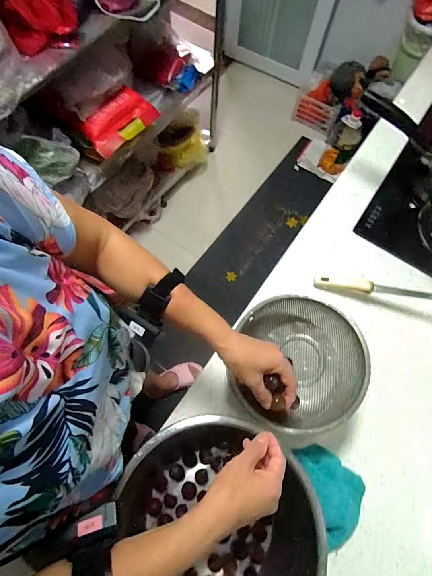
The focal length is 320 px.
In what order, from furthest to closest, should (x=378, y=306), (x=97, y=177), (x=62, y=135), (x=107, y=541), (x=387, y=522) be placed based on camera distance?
(x=97, y=177) > (x=62, y=135) > (x=378, y=306) > (x=387, y=522) > (x=107, y=541)

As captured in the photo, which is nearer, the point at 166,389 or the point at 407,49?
the point at 166,389

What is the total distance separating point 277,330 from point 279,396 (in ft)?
0.543

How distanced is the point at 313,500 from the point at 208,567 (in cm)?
20.1

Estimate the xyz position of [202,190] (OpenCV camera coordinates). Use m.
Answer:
(-0.080, -0.583, 1.902)

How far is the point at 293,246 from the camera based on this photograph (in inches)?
30.04

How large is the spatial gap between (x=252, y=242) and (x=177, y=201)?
0.518 m

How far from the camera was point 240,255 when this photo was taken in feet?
5.778

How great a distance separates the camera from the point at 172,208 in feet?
6.266

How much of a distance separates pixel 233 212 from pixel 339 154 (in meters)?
0.706

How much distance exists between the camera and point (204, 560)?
487 mm

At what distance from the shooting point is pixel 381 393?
2.033 feet

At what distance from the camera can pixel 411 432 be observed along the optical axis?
0.617 meters

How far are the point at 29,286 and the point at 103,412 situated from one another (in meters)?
0.181

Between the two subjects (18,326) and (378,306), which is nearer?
(18,326)

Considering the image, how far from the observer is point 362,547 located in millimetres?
510

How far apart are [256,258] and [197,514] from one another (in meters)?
1.484

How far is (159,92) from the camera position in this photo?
4.291ft

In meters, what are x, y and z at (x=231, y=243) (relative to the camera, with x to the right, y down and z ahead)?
(0.084, -0.249, 1.772)

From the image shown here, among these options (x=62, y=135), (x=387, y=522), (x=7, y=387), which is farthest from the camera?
(x=62, y=135)

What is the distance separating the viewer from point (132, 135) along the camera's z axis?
113.0 centimetres

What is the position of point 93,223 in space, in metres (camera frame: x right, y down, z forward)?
(-0.156, -0.082, 0.404)

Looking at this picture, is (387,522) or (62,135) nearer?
(387,522)
